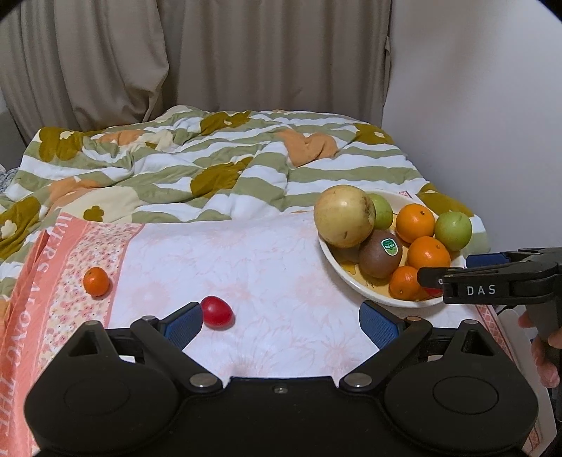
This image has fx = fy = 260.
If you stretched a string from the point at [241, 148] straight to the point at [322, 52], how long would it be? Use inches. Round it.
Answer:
Roughly 30 in.
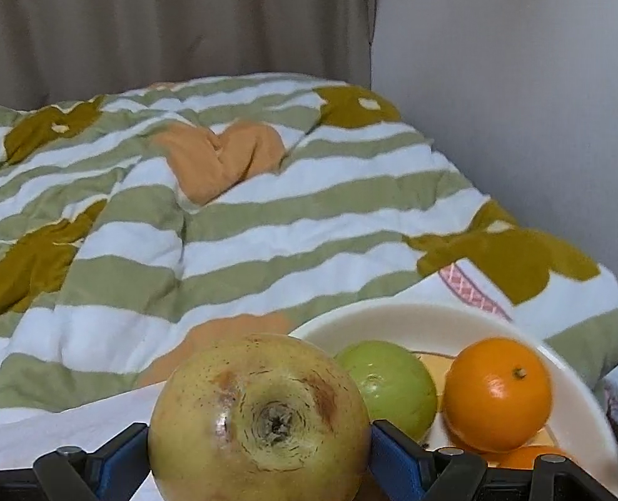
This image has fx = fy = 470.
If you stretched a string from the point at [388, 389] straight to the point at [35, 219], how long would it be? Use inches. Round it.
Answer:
Roughly 25 in.
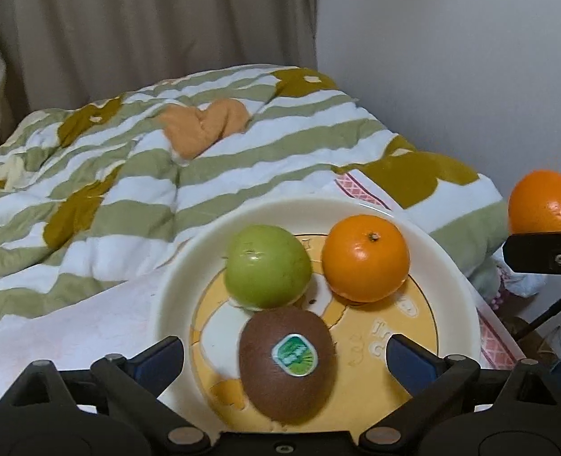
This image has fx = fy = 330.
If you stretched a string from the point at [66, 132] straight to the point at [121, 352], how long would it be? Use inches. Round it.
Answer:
Roughly 35 in.
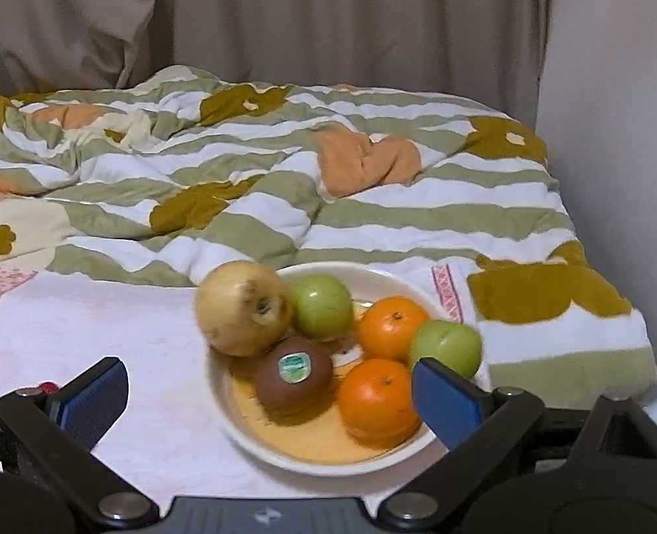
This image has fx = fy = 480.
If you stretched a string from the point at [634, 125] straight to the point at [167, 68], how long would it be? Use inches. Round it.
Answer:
Roughly 49 in.
